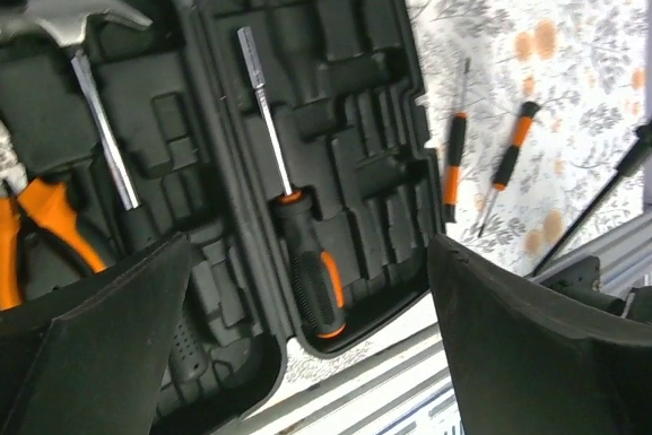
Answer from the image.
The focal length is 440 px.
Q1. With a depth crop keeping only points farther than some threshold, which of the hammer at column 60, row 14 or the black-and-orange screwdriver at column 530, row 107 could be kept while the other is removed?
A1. the black-and-orange screwdriver

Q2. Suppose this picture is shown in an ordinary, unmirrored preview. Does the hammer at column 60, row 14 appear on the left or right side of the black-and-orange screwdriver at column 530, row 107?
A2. left

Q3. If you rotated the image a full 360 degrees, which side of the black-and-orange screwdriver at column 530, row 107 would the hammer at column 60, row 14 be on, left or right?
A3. left

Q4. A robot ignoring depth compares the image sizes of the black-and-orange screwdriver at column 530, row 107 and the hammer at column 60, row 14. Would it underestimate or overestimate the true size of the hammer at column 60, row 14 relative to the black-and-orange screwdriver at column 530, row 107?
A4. overestimate

